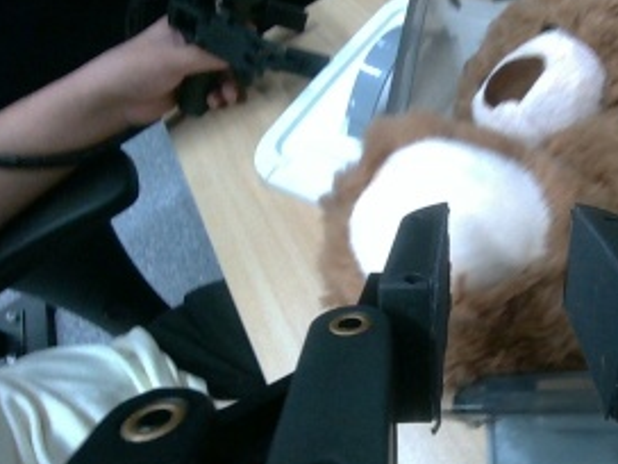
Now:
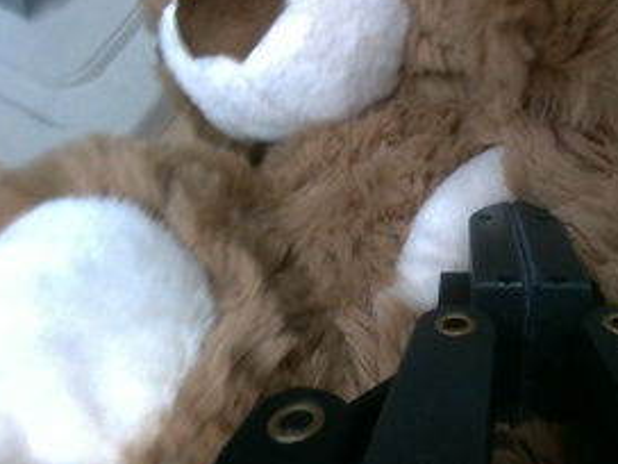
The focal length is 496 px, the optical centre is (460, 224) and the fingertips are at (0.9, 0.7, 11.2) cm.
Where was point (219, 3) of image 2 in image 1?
[509, 76]
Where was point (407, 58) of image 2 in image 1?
[605, 95]
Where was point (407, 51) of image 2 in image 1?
[605, 91]
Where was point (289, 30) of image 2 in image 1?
[546, 79]
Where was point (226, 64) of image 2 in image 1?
[511, 104]
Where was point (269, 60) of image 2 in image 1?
[535, 95]
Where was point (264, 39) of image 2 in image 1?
[538, 83]
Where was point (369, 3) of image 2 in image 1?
[586, 63]
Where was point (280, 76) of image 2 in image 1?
[540, 103]
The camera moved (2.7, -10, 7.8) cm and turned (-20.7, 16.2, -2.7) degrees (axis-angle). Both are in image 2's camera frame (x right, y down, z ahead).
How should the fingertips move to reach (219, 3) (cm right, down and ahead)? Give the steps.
In image 1: (509, 76)
Lens distortion: small
Corrected for the turn = (509, 76) rotated by (20.7, -16.2, 2.7) degrees = (375, -159)
Disparity in y = -159 - 3 = -162 px
Pixels from centre = -159 - 224 = -383 px
Depth = (focal length * move down - pixels from centre * move ahead) / disparity = (496 * (-10) - (-383) * 7.8) / (-162) = (-4960 - (-2987.4)) / (-162) = -1972.6 / (-162) = 12.2 cm
Right of the camera = (x - centre x) * depth / focal length = (219 - 460) * 12.2 / 496 = -5.9 cm
Down from the camera = (y - centre y) * depth / focal length = (3 - 224) * 12.2 / 496 = -5.4 cm
From the fingertips = (right, down, depth) - fingertips = (-5.9, -5.4, 12.2) - (0.9, 0.7, 11.2) = (-6.8, -6.1, 1.0) cm
Between the fingers? no
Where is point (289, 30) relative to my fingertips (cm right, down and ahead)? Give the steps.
In image 1: (546, 79)
Lens distortion: small
Corrected for the turn = (546, 79) rotated by (20.7, -16.2, 2.7) degrees = (419, -145)
Disparity in y = -145 - 30 = -175 px
Pixels from centre = -145 - 224 = -369 px
Depth = (focal length * move down - pixels from centre * move ahead) / disparity = (496 * (-10) - (-369) * 7.8) / (-175) = (-4960 - (-2878.2)) / (-175) = -2081.8 / (-175) = 11.9 cm
Right of the camera = (x - centre x) * depth / focal length = (289 - 460) * 11.9 / 496 = -4.1 cm
Down from the camera = (y - centre y) * depth / focal length = (30 - 224) * 11.9 / 496 = -4.7 cm
From the fingertips = (right, down, depth) - fingertips = (-4.1, -4.7, 11.9) - (0.9, 0.7, 11.2) = (-5.0, -5.4, 0.7) cm
Between the fingers? no
